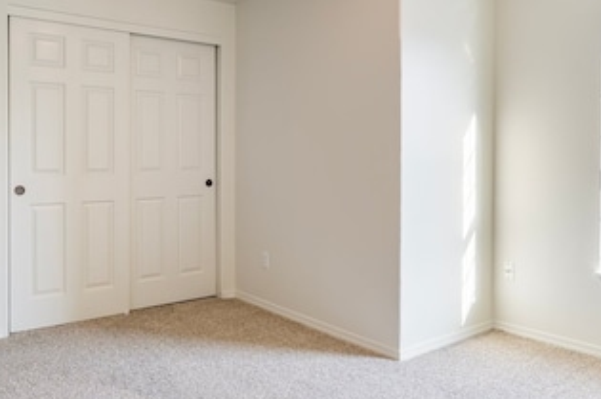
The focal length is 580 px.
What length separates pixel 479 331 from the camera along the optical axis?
12.7 ft

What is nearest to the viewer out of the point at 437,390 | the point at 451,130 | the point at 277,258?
the point at 437,390

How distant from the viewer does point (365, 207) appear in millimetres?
3558

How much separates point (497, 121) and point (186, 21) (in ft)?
7.98

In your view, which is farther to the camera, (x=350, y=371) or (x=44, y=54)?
(x=44, y=54)

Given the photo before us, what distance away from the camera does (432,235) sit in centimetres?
352

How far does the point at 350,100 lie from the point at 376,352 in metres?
1.53

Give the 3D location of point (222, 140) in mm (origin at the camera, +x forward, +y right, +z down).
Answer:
(4703, -631, -490)

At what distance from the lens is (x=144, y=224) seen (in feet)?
14.5

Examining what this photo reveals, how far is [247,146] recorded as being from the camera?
15.1ft

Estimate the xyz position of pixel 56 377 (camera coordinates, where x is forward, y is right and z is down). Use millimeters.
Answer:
(3119, -1267, 913)

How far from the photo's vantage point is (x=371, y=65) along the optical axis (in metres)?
3.45

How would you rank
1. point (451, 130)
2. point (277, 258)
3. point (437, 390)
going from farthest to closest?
point (277, 258), point (451, 130), point (437, 390)

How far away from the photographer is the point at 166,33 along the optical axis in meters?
4.34

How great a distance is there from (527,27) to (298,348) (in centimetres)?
249

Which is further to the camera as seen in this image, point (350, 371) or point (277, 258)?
point (277, 258)

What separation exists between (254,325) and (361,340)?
2.65ft

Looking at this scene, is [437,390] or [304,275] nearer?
[437,390]

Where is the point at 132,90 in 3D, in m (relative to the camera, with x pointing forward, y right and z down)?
(4.29, -1.24, -0.82)

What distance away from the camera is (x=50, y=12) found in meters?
3.81

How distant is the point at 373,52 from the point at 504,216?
1422 mm

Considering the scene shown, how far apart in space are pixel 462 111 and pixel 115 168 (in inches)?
97.2

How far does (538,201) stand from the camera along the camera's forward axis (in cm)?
365
